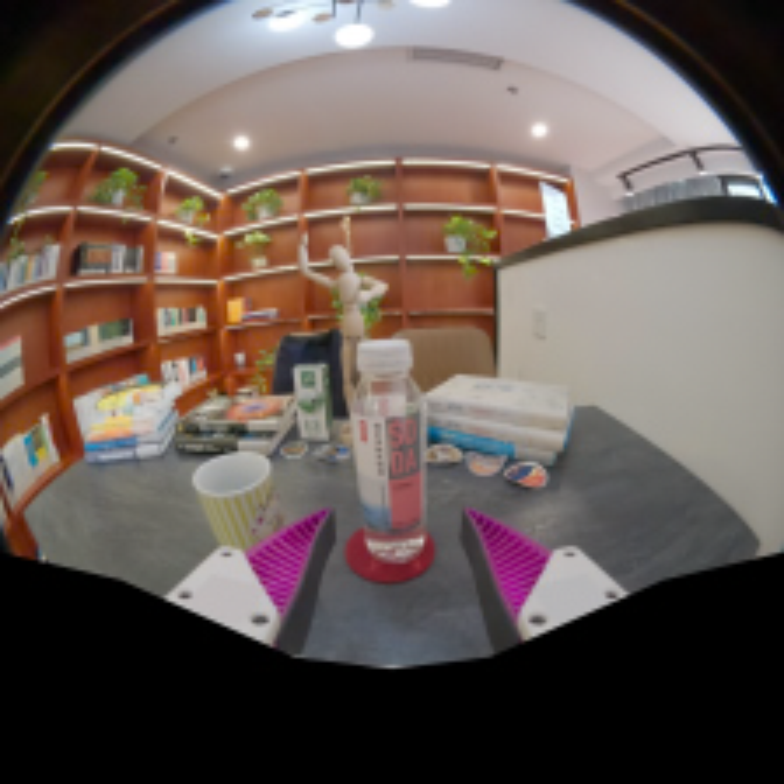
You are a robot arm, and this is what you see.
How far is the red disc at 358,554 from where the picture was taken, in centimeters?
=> The red disc at 358,554 sits about 25.8 centimeters away.
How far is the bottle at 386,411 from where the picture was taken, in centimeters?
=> The bottle at 386,411 sits about 19.7 centimeters away.
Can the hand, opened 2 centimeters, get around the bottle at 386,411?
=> no
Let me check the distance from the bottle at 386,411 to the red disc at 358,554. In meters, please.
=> I get 0.157 meters.
